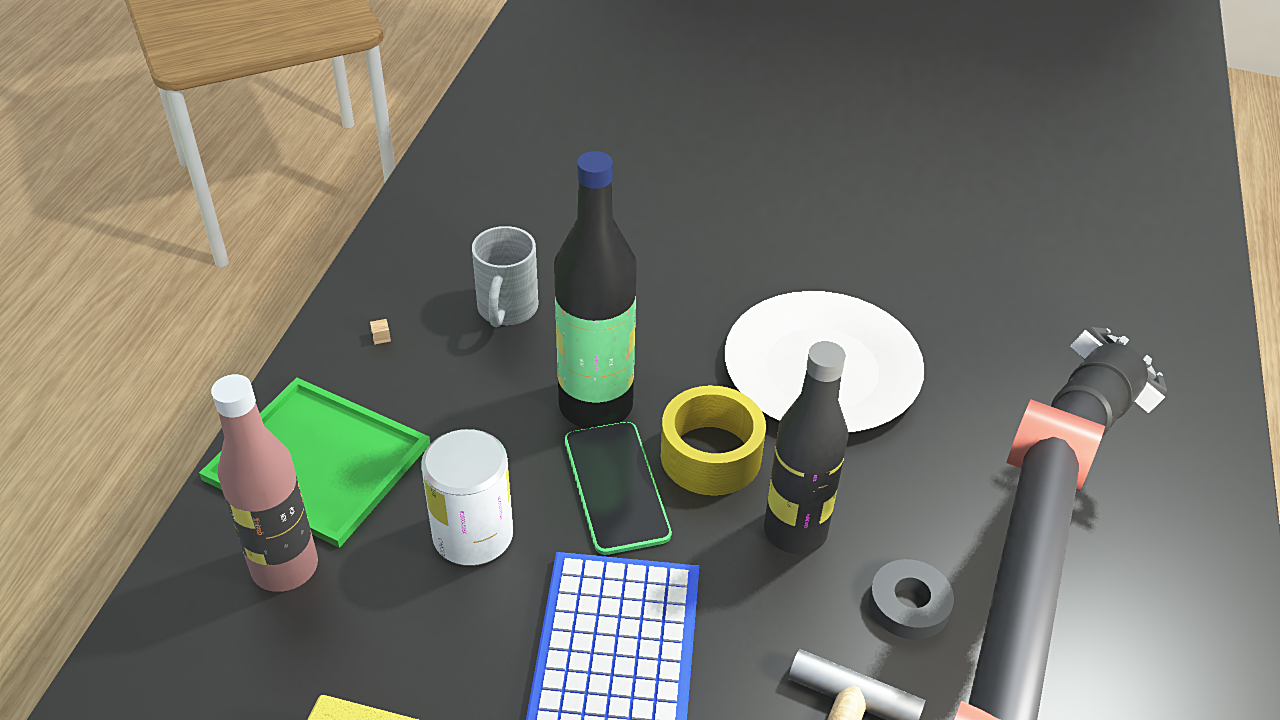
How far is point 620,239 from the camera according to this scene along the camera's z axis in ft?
3.733

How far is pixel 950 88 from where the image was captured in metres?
1.717

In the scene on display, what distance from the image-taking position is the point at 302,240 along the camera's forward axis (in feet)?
8.957

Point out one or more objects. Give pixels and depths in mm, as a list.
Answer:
- plate (842, 319): 1378 mm
- phone (617, 488): 1208 mm

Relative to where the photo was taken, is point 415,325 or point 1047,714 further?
point 415,325

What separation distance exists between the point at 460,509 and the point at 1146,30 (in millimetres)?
1304

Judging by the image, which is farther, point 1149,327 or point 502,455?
point 1149,327

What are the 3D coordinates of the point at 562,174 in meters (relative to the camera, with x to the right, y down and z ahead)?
(-0.095, -0.228, 1.564)

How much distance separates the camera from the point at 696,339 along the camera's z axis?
1365 millimetres

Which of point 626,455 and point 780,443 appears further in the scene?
point 626,455

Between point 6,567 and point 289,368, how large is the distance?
3.653 ft

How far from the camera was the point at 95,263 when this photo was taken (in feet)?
8.739

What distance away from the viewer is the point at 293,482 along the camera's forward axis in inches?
41.79

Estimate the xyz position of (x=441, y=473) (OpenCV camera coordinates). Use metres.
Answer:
(-0.170, 0.097, 1.085)

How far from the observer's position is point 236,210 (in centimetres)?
279.7

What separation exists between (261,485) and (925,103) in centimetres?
105.0

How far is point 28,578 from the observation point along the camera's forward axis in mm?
2109

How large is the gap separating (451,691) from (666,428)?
0.316m
